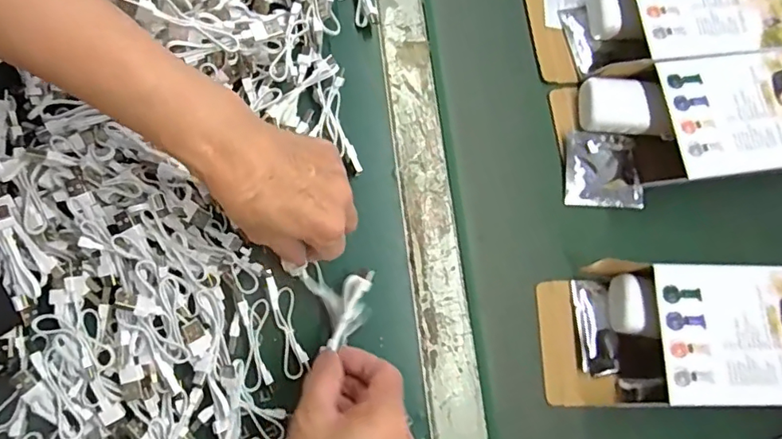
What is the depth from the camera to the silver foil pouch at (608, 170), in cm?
44.1
